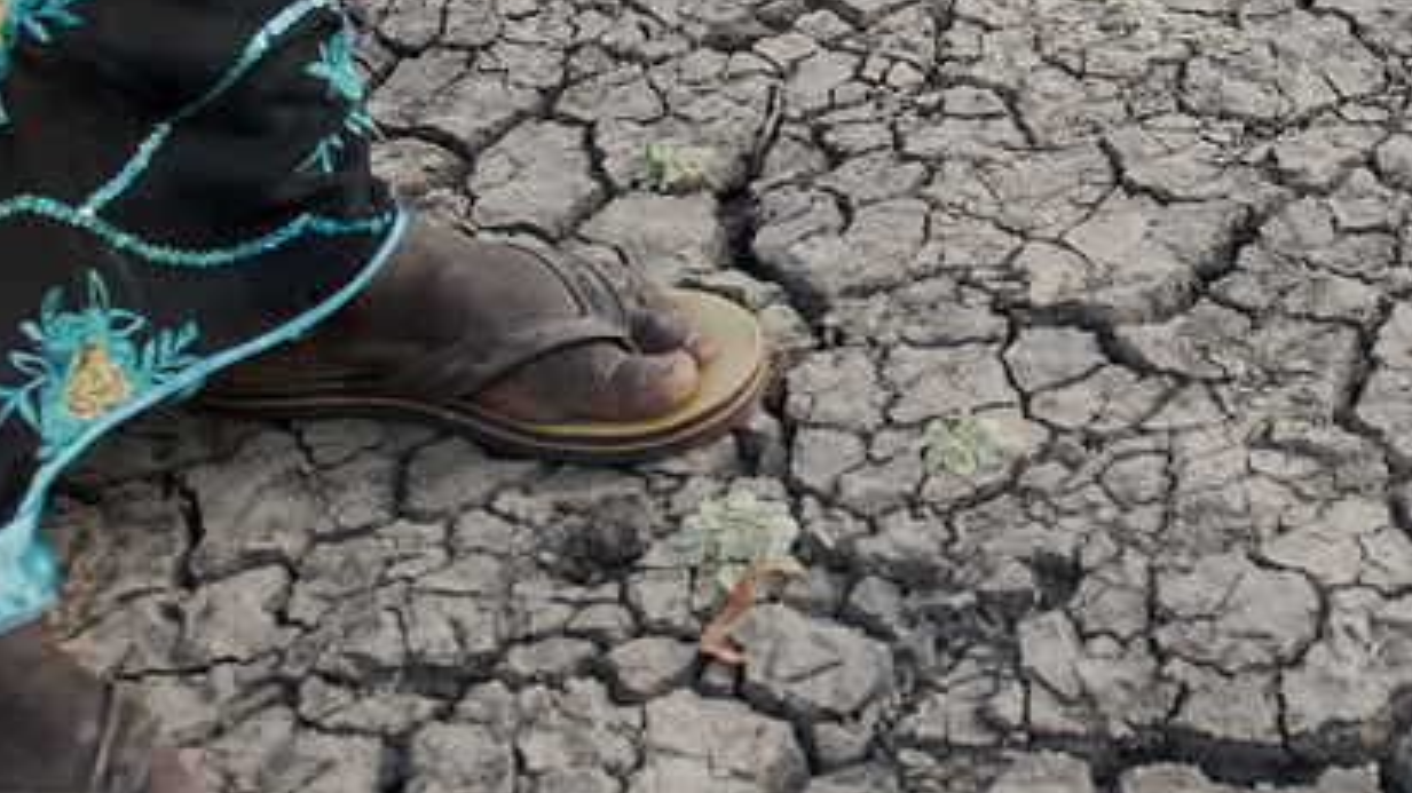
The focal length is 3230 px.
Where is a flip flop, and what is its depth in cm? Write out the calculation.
Pixel: (517, 348)
Endpoints: (194, 399), (764, 362)
Size in the image = √((764 - 194)² + (399 - 362)²) = 571 px
Physical size ≈ 22.5 cm
Depth = focal length · physical size / size in the image = 3230 · 22.5 / 571 = 127.3 cm
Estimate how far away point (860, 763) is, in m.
1.164
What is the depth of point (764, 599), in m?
1.227
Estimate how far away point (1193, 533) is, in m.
1.250
